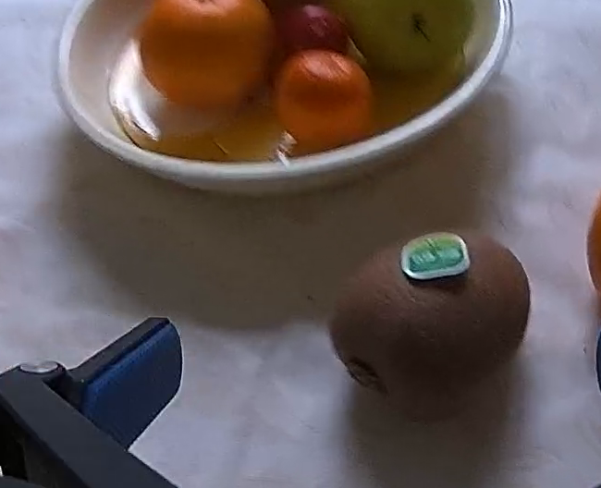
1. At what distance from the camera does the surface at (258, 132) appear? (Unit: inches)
10.6 in
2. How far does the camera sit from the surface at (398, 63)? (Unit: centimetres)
25.9 cm
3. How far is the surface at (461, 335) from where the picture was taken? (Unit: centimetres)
17.7 cm
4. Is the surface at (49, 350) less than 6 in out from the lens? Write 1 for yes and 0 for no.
0
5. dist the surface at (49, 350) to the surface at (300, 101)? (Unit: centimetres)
12.6 cm
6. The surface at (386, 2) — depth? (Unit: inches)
9.9 in
